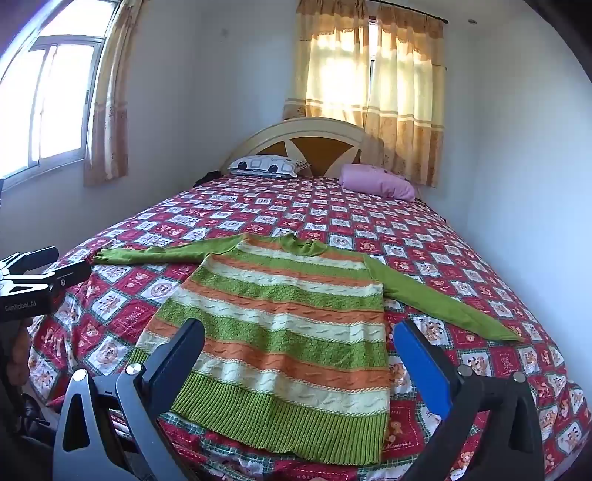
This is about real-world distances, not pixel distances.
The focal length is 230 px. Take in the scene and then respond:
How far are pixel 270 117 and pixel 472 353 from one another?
2.223 metres

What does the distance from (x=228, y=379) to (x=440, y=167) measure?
232.8 centimetres

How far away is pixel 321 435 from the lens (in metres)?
0.206

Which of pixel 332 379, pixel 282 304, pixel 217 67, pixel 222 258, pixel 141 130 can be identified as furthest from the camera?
pixel 217 67

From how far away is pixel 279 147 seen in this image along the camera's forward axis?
1.914m

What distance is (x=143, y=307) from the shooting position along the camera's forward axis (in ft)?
1.206

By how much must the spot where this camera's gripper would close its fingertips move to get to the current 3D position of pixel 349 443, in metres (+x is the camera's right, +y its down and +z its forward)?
(0.059, 0.184, 0.064)

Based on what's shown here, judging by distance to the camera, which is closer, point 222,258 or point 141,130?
point 222,258

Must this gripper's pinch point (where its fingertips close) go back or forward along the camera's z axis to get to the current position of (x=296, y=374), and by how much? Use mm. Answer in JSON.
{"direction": "forward", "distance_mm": 159}

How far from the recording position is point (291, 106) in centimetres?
174.1

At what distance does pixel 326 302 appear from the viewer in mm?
419

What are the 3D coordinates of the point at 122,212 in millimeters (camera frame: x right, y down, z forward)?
(-1387, -340, 1386)

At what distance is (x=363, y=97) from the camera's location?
5.252 ft

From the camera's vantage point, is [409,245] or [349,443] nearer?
[349,443]

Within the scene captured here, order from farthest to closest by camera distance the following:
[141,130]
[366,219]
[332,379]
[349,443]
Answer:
[141,130] > [366,219] > [332,379] > [349,443]

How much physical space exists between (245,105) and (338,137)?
963 millimetres

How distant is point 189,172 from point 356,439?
8.523 ft

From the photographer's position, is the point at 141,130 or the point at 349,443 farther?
the point at 141,130

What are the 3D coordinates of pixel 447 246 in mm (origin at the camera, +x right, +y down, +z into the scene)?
(600, -32, 767)

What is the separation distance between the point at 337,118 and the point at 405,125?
0.613 metres

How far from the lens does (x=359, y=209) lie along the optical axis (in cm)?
108.8

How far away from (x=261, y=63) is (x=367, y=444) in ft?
8.434

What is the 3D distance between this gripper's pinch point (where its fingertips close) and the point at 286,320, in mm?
248

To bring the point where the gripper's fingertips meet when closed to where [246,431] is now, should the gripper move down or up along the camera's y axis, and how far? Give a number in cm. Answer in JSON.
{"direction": "down", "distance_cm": 17.4}

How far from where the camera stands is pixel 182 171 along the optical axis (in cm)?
209.9

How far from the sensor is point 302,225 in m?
0.827

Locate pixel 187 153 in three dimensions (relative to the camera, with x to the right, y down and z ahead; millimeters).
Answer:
(-1198, -1107, 2093)
